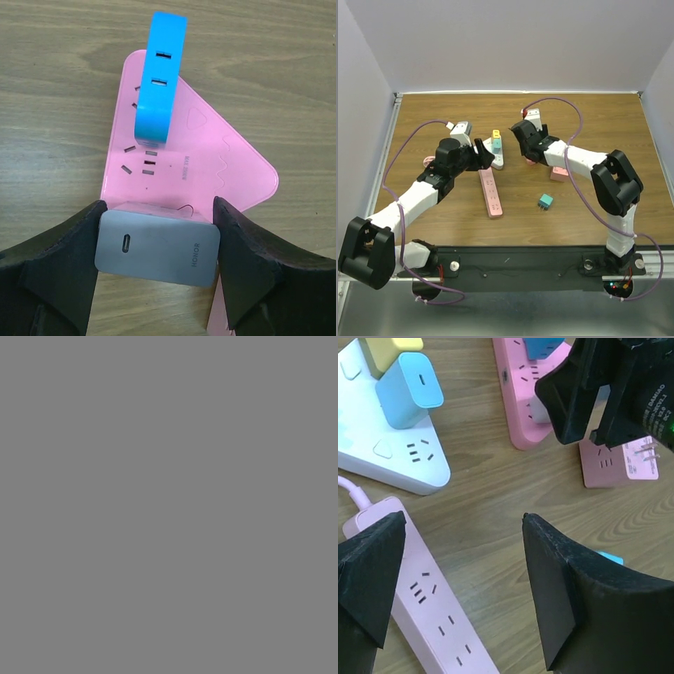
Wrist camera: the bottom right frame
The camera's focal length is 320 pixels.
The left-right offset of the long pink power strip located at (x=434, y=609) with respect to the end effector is 2.6 cm to the left.
